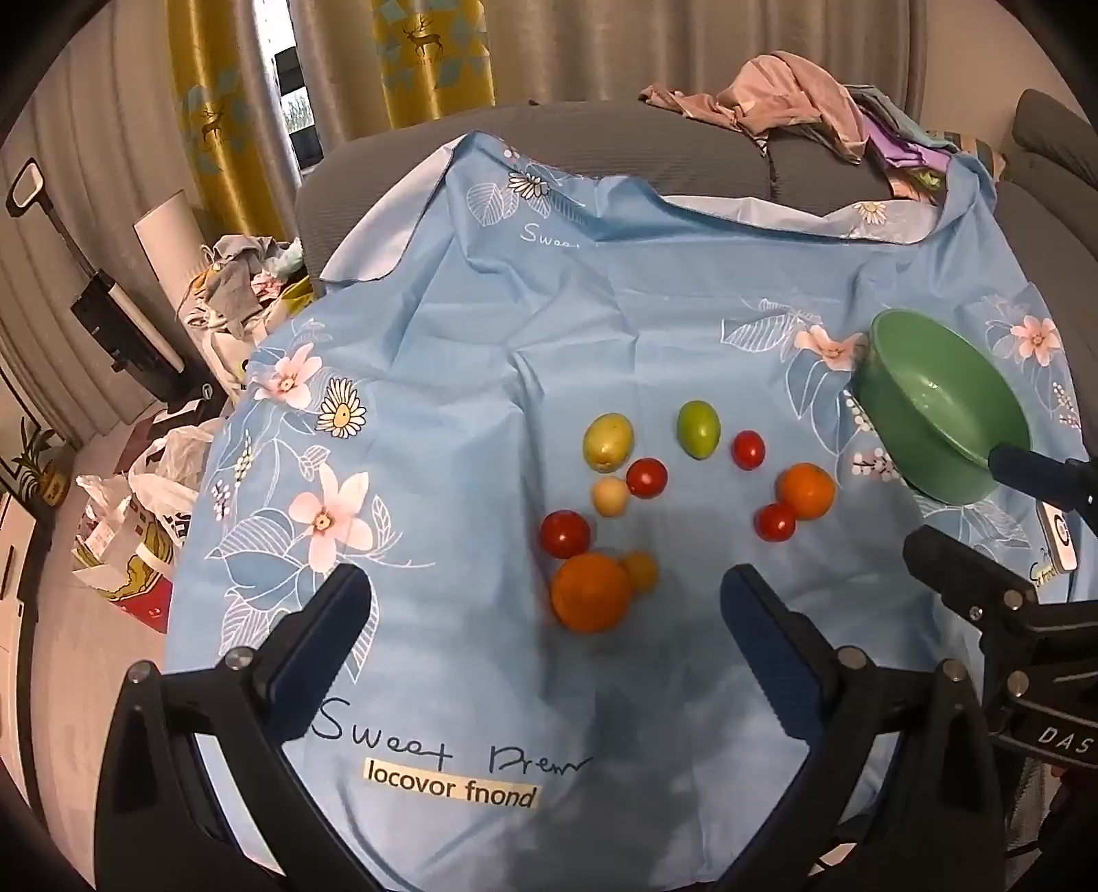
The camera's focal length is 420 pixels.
[request] On the screen, to get to the orange located at <589, 589>, which vertical direction does the green fruit located at <699, 425> need to take?
[reply] down
[request] Please say whether the green fruit located at <699, 425> is too wide for gripper fingers that open to 6 cm. (Y/N)
[reply] N.
[request] where is the green fruit located at <699, 425> relative to the red tomato located at <566, 534> in camera left/right, up/down, forward/back terms? Use centimeters. Round it. Use signs: + is right and down and forward.
[reply] (+10, -7, +4)
